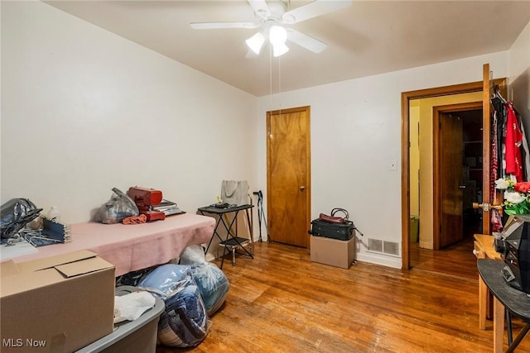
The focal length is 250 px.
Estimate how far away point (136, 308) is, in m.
1.296
